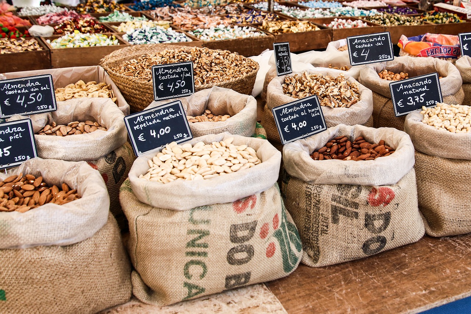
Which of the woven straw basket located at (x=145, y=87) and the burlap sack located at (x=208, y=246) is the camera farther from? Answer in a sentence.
Comparing the burlap sack located at (x=208, y=246) and the woven straw basket located at (x=145, y=87), the more distant object is the woven straw basket.
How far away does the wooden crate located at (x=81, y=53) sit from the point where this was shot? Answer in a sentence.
The scene depth at the wooden crate located at (x=81, y=53) is 240cm.
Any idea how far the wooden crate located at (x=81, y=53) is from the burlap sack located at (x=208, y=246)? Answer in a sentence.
The segment joining the wooden crate located at (x=81, y=53) and the burlap sack located at (x=208, y=246) has a length of 126cm.
